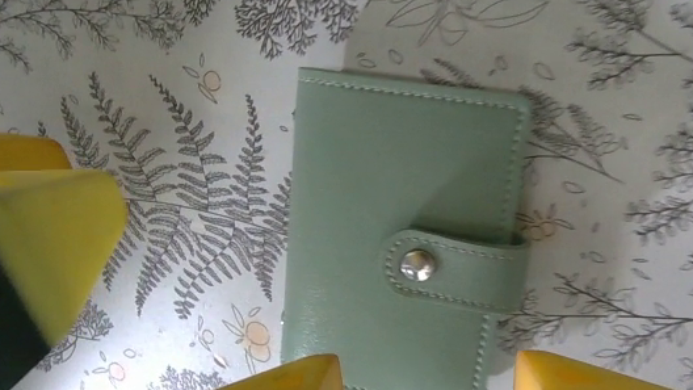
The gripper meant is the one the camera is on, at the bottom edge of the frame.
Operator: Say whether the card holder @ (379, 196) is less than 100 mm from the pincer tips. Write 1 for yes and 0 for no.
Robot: 1
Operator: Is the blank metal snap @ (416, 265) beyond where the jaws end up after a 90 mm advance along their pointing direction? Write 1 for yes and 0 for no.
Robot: 0
